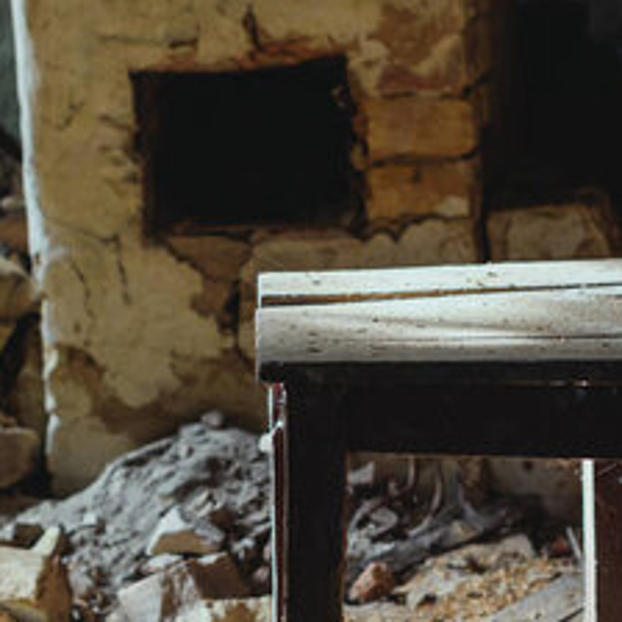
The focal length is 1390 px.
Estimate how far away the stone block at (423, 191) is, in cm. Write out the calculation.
Opposite edges: (365, 194), (481, 189)
Actual span ~ 29.9 cm
Apparent span = sqrt((481 - 365)**2 + (194 - 189)**2) = 116 px
Distance from the camera = focal length * actual span / apparent span = 1390 * 29.9 / 116 = 358.3 cm
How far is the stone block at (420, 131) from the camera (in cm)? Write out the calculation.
Opposite edges: (362, 128), (480, 126)
Actual span ~ 29.9 cm
Apparent span = sqrt((480 - 362)**2 + (128 - 126)**2) = 118 px
Distance from the camera = focal length * actual span / apparent span = 1390 * 29.9 / 118 = 352.2 cm
